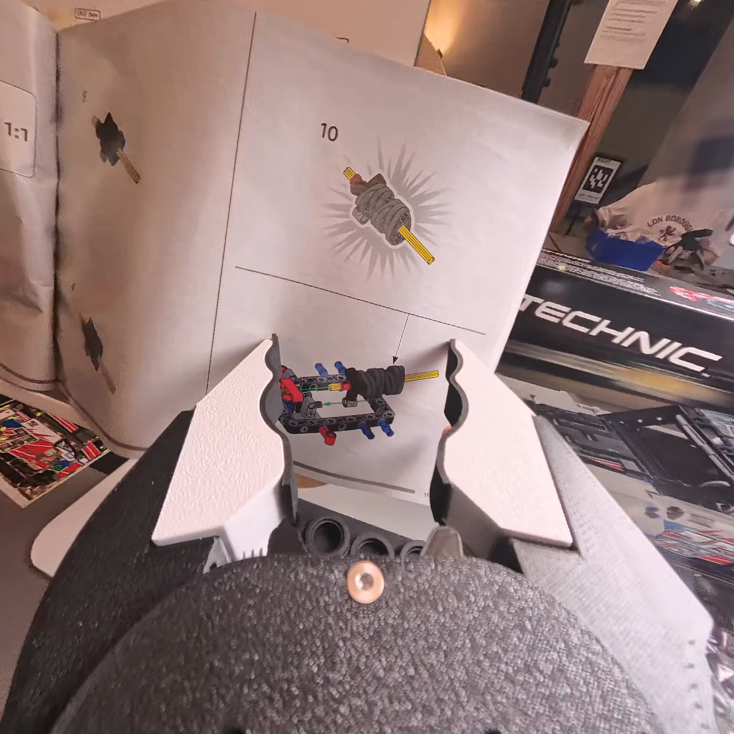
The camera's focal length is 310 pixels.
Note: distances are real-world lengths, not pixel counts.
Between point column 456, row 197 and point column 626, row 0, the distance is 244.4 cm.
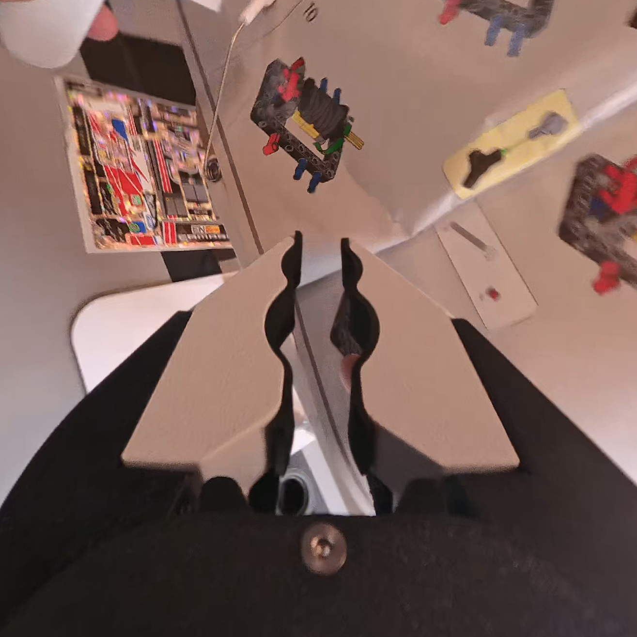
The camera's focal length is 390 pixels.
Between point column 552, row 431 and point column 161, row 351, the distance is 7.8 cm.
